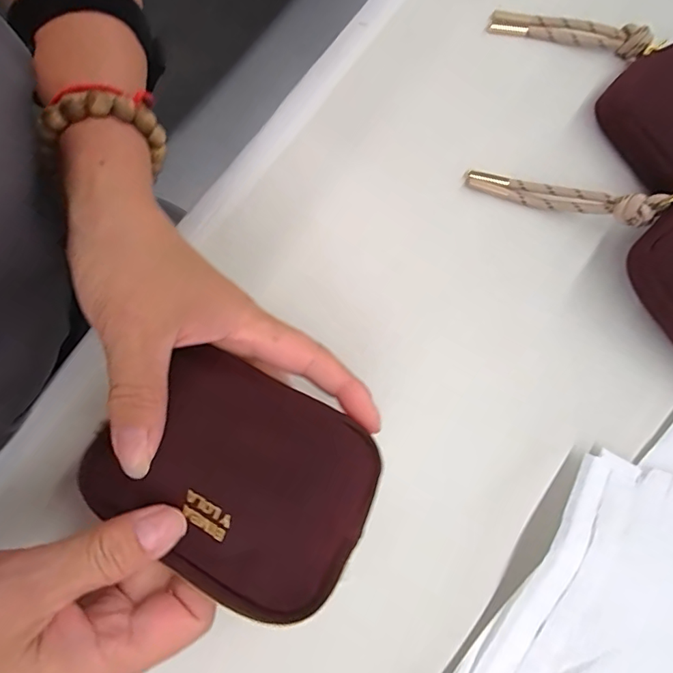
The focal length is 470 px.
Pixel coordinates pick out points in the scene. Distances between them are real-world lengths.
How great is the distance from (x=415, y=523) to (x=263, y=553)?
135mm

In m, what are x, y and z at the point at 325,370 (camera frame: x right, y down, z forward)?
(-0.005, 0.015, 0.204)

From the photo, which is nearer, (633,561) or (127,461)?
(127,461)

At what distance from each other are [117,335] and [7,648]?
10.6 cm

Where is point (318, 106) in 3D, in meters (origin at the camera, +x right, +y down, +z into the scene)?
(-0.011, -0.140, 0.287)

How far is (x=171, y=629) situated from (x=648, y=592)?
203mm

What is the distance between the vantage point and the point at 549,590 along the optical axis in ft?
0.713

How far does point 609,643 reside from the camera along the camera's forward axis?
20.7cm

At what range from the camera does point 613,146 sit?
0.286 metres

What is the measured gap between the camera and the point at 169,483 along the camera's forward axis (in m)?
0.189

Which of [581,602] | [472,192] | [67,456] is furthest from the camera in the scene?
[472,192]

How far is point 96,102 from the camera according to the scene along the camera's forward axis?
198 mm

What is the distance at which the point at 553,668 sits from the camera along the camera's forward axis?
0.210 meters

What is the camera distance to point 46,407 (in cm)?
25.5

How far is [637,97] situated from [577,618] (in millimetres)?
283

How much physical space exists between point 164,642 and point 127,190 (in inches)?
6.93

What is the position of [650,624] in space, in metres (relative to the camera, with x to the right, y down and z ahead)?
(0.137, 0.126, 0.206)

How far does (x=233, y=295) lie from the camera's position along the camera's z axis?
8.02 inches

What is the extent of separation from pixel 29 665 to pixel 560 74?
15.41 inches

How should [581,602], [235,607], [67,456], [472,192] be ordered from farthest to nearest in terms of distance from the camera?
1. [472,192]
2. [67,456]
3. [581,602]
4. [235,607]

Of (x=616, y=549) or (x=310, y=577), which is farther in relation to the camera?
(x=616, y=549)

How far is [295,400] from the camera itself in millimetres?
204
